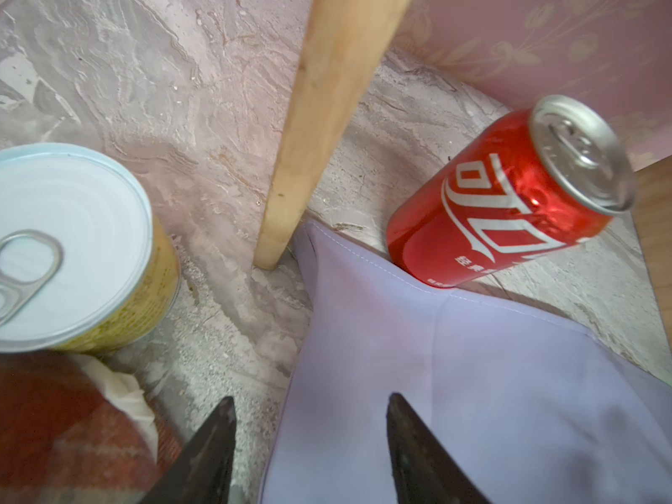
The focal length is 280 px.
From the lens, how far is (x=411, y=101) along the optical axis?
27.9 centimetres

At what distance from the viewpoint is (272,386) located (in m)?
0.162

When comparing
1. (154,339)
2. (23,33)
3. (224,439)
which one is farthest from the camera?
(23,33)

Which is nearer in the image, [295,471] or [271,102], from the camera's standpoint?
[295,471]

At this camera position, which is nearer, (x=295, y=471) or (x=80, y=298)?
(x=80, y=298)

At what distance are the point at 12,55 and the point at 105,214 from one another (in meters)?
0.174

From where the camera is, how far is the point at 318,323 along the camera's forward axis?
0.596 ft

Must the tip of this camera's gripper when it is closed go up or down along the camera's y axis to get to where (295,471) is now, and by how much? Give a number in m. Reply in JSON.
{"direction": "down", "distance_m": 0.061}

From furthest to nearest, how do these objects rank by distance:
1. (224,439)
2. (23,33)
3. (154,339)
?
(23,33), (154,339), (224,439)

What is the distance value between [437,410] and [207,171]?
0.700 ft

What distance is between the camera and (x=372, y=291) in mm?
202

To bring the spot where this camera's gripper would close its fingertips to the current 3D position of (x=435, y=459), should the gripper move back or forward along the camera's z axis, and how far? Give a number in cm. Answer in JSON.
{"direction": "back", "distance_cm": 2.6}

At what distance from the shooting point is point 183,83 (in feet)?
0.664

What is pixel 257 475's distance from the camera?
147mm

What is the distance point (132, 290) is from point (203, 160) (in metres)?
0.116

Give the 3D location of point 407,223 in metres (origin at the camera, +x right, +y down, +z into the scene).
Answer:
(0.045, -0.017, 0.188)

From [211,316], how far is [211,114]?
0.139 meters

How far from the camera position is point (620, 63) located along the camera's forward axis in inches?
11.46

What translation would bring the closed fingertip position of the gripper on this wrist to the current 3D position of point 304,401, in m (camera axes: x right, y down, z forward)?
(-0.011, 0.032, 0.069)

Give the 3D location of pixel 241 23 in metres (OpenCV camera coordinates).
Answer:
(-0.084, -0.189, 0.240)

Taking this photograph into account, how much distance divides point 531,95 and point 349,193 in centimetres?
26.0

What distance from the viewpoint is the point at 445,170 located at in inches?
6.36

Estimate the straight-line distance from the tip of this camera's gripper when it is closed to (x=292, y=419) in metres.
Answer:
0.077

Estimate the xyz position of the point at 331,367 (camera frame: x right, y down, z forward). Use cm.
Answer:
(-0.4, 6.7, 17.6)

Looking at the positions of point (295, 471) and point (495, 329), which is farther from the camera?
point (495, 329)

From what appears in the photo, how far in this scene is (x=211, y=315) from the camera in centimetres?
16.2

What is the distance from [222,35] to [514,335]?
0.328 m
